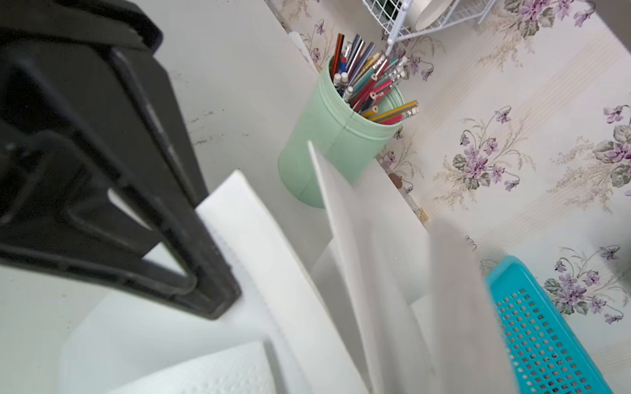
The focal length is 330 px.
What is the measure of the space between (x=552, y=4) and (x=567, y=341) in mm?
410

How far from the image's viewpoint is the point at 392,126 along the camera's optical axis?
36.5 cm

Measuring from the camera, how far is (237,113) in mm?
501

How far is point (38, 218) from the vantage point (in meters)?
0.119

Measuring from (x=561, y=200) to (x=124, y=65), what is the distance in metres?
0.508

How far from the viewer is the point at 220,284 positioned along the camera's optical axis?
0.381 ft

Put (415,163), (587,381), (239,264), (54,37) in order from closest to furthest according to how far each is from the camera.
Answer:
(54,37), (239,264), (587,381), (415,163)

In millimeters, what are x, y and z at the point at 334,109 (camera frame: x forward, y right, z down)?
(360, 23, -84)

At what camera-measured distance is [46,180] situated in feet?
0.362

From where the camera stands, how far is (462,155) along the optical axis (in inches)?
20.14

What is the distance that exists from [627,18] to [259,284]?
0.481m

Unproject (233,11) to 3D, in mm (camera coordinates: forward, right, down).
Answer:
(615, -126, -282)

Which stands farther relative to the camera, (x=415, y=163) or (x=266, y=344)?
(x=415, y=163)

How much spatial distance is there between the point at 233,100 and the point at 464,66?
0.336 metres

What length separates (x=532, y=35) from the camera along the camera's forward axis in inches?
16.01

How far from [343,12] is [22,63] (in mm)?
596

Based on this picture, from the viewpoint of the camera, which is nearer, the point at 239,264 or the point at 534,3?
the point at 239,264

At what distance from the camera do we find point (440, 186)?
55.0cm

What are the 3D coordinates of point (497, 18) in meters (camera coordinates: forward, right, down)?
(0.434, 0.248, -0.226)

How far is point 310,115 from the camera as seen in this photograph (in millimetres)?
395

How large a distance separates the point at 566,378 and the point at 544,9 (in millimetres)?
462

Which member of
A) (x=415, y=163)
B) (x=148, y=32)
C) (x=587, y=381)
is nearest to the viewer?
(x=148, y=32)

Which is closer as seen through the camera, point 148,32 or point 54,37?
point 54,37
